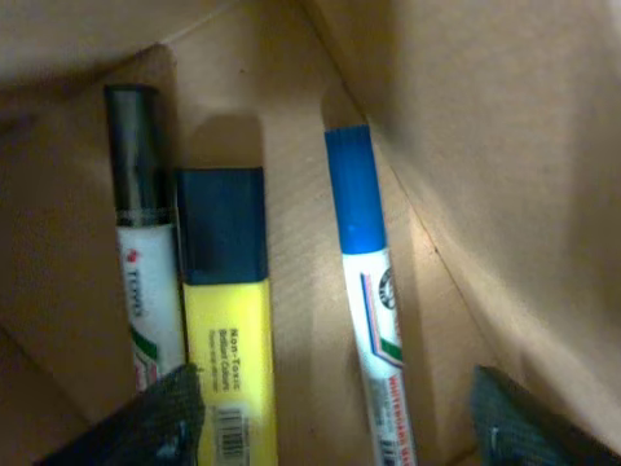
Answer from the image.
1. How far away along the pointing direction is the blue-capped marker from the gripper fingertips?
4.1 centimeters
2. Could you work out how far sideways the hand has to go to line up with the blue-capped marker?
right 0.8 centimeters
